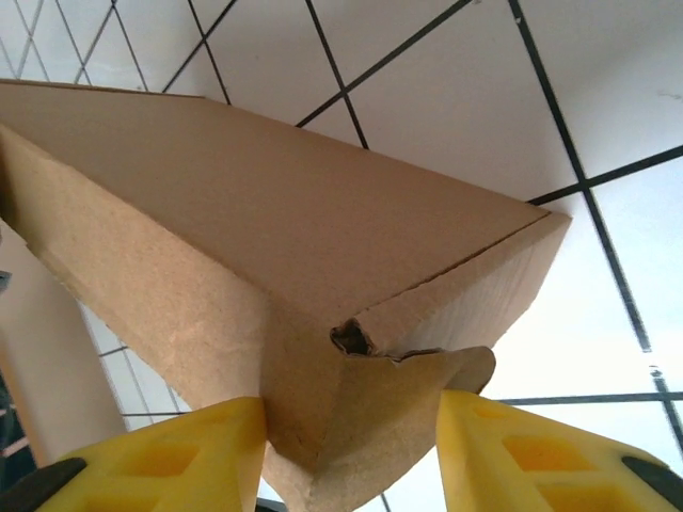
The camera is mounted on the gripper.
**Is the distance from the camera to point 362,148 smaller than the distance from the camera to point 22,149? (yes/no)**
no

**What's the camera's distance to point 75,237?**
140 mm

**nearer the camera? point 491,219 or point 123,69**
point 491,219

**the depth at point 130,253?**
116 mm

**Any idea how far point 123,69 is from point 75,237?**
336 mm

**Estimate the distance that separates point 542,153 and point 362,148.**
98 mm

